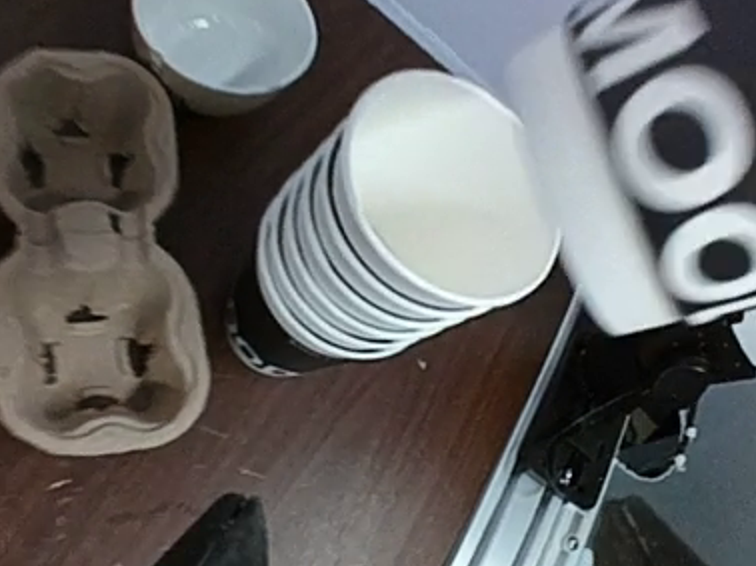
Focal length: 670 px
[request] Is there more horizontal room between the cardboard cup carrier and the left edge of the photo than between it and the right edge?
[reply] No
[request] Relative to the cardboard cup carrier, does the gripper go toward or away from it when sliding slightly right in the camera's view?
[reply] Away from
